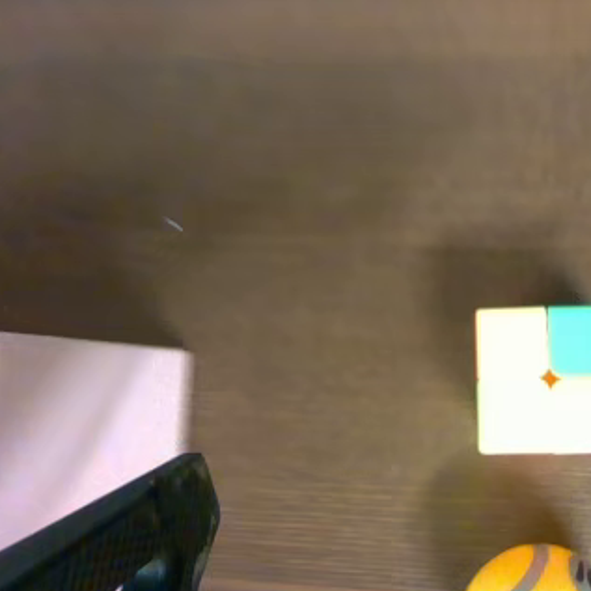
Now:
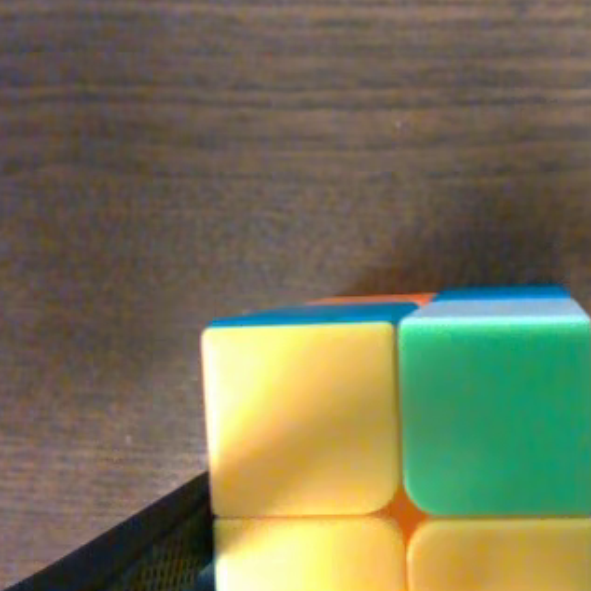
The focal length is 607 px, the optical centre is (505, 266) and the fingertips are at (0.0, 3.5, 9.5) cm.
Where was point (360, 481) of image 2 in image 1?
[534, 365]
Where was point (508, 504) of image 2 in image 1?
[588, 373]
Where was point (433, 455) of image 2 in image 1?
[560, 355]
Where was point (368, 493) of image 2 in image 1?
[537, 370]
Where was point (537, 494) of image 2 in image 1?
out of view
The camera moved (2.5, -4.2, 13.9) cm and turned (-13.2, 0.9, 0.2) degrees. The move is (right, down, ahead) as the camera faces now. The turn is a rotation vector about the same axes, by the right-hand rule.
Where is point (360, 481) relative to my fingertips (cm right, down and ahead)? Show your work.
Same point in image 1: (534, 365)
Lens distortion: small
With the camera's turn undone = (534, 365) rotated by (13.2, -0.9, -0.2) degrees = (524, 224)
Disparity in y = 224 − 481 = -257 px
Pixels from centre = 224 − 266 = -42 px
Depth = (focal length × move down − pixels from centre × move ahead) / disparity = (607 × (-4.2) − (-42) × 13.9) / (-257) = (-2549.4 − (-583.8)) / (-257) = -1965.6 / (-257) = 7.6 cm
Right of the camera = (x − centre x) × depth / focal length = (360 − 505) × 7.6 / 607 = -1.8 cm
Down from the camera = (y − centre y) × depth / focal length = (481 − 266) × 7.6 / 607 = 2.7 cm
Offset = (right, down, depth) − fingertips = (-1.8, 2.7, 7.6) − (0.0, 3.5, 9.5) = (-1.8, -0.8, -1.9) cm
Would the fingertips close on that exact spot? maybe
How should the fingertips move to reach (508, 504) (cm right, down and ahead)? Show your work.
Same point in image 1: (588, 373)
Lens distortion: small
With the camera's turn undone = (588, 373) rotated by (13.2, -0.9, -0.2) degrees = (577, 232)
Disparity in y = 232 − 504 = -272 px
Pixels from centre = 232 − 266 = -34 px
Depth = (focal length × move down − pixels from centre × move ahead) / disparity = (607 × (-4.2) − (-34) × 13.9) / (-272) = (-2549.4 − (-472.6)) / (-272) = -2076.8 / (-272) = 7.6 cm
Right of the camera = (x − centre x) × depth / focal length = (508 − 505) × 7.6 / 607 = 0.0 cm
Down from the camera = (y − centre y) × depth / focal length = (504 − 266) × 7.6 / 607 = 3.0 cm
Offset = (right, down, depth) − fingertips = (0.0, 3.0, 7.6) − (0.0, 3.5, 9.5) = (0.0, -0.5, -1.9) cm
Would the fingertips close on that exact spot? maybe
